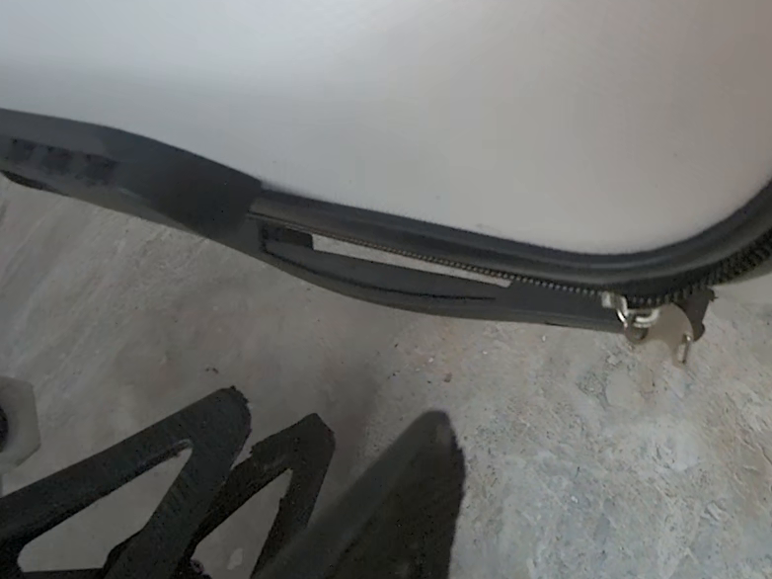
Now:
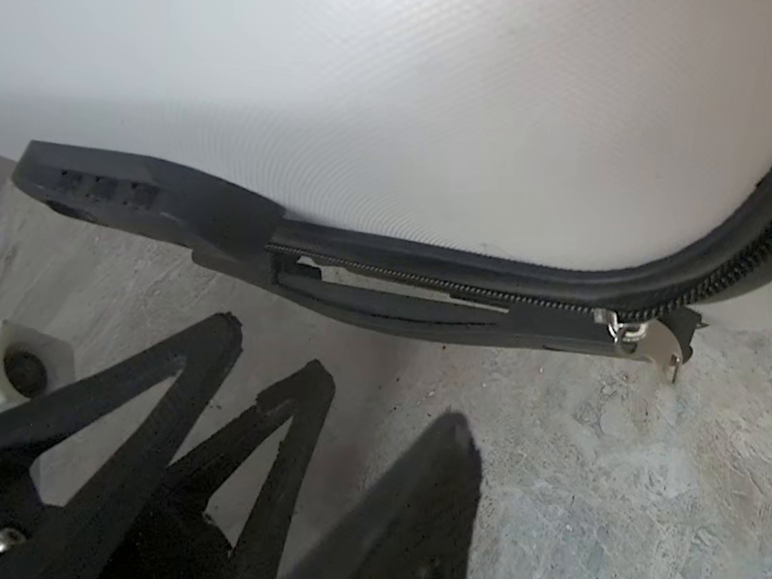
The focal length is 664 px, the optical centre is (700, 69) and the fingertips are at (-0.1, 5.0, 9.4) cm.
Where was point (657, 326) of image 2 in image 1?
[670, 310]
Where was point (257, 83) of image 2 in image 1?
[208, 54]
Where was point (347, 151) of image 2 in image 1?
[319, 131]
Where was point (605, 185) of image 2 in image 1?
[617, 163]
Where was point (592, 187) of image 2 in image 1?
[603, 165]
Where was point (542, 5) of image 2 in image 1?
out of view
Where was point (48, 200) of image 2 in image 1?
[3, 169]
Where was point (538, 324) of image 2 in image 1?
[540, 302]
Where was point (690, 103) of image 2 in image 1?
[718, 76]
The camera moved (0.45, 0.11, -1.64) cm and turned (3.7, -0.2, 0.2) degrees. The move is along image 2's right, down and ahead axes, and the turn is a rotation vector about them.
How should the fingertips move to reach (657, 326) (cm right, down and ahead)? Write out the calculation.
Match in image 1: (670, 310)
Lens distortion: small
Corrected for the turn = (670, 310) rotated by (-3.7, 0.2, -0.2) degrees = (673, 360)
Shift in y = 360 - 326 = 34 px
Pixels from centre = 360 - 69 = 291 px
Depth = (focal length · move down - pixels from centre · move ahead) / shift = (664 · 0.11 - 291 · (-1.64)) / 34 = (73.04 - (-477.24)) / 34 = 550.28 / 34 = 16.2 cm
Right of the camera ≈ -1.0 cm
Down from the camera ≈ 5.8 cm
Offset = (right, down, depth) - fingertips = (-1.0, 5.8, 16.2) - (-0.1, 5.0, 9.4) = (-0.9, 0.8, 6.8) cm
Between the fingers? no
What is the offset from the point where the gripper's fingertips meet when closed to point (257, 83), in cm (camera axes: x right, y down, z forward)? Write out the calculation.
Match in image 1: (208, 54)
Lens distortion: small
Corrected for the turn = (208, 54) rotated by (-3.7, 0.2, -0.2) degrees = (211, 99)
Shift in x = 211 - 257 = -46 px
Pixels from centre = 211 - 700 = -489 px
Depth = (focal length · move right - pixels from centre · move ahead) / shift = (664 · 0.45 - (-489) · (-1.64)) / (-46) = (298.8 - 801.96) / (-46) = -503.16 / (-46) = 10.9 cm
Right of the camera = (x - centre x) · depth / focal length = (257 - 700) · 10.9 / 664 = -7.3 cm
Down from the camera = (y - centre y) · depth / focal length = (83 - 69) · 10.9 / 664 = 0.2 cm
Offset = (right, down, depth) - fingertips = (-7.3, 0.2, 10.9) - (-0.1, 5.0, 9.4) = (-7.2, -4.8, 1.5) cm
Between the fingers? no
